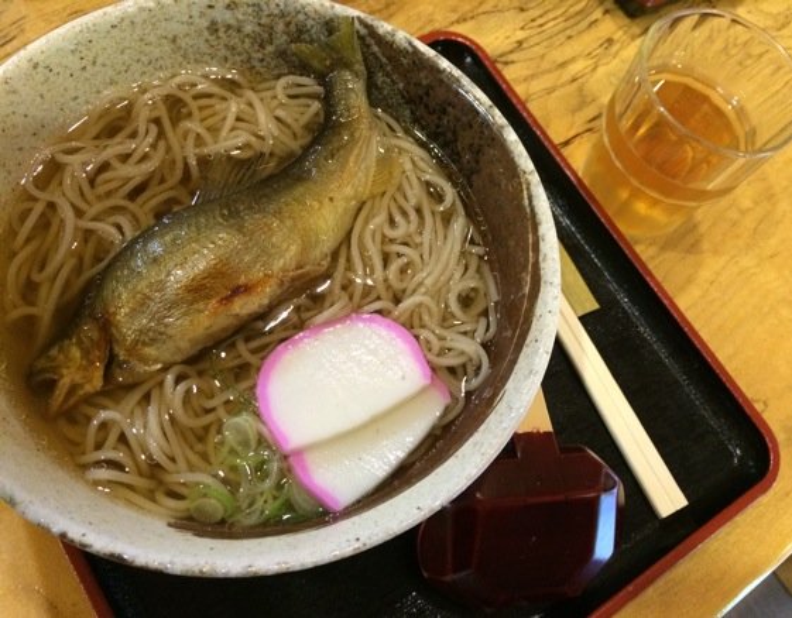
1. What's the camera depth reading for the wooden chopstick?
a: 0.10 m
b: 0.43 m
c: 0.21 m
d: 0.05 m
b
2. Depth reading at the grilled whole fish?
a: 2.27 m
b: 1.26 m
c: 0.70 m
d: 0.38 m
d
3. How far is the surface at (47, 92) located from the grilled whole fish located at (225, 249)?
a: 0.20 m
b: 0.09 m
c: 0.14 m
b
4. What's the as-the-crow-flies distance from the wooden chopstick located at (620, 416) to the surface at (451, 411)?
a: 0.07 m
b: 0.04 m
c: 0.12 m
a
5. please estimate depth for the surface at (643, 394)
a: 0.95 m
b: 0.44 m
b
